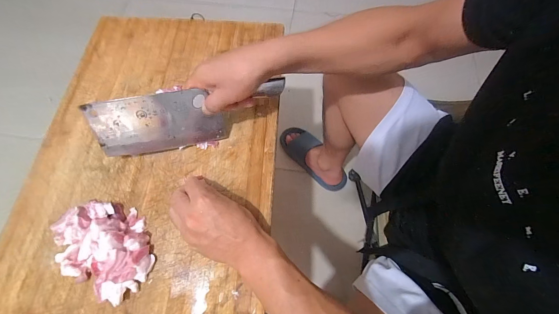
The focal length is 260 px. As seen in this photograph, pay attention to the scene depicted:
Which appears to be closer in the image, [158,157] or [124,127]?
[124,127]

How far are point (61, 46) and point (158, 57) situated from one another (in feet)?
5.71

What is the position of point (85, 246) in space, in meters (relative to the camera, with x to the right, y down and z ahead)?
(-0.255, 0.117, 0.337)

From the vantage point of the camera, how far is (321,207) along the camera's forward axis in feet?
2.83

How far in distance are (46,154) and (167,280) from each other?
300 millimetres

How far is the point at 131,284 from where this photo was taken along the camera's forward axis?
1.113 feet

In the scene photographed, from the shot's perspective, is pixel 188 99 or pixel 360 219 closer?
pixel 188 99

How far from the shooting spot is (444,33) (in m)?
0.33

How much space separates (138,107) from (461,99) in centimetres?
64.8

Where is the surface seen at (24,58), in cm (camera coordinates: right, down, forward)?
(-156.0, -60.3, 156.8)

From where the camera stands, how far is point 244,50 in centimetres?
33.0

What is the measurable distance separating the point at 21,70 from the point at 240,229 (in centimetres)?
205.9

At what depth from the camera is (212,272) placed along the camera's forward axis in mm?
353

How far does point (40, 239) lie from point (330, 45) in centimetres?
49.5

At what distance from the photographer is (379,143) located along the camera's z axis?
20.00 inches

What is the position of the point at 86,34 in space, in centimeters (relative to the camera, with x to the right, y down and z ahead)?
(-130.1, -82.4, 172.8)

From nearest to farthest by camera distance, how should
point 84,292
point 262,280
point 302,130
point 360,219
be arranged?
1. point 262,280
2. point 84,292
3. point 360,219
4. point 302,130

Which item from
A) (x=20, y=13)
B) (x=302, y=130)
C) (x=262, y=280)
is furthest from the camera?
(x=20, y=13)

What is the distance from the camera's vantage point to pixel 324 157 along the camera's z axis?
74.8 cm

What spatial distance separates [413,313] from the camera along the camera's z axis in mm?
375

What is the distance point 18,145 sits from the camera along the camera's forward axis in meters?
1.08

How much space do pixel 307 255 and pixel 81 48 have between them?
2013 millimetres
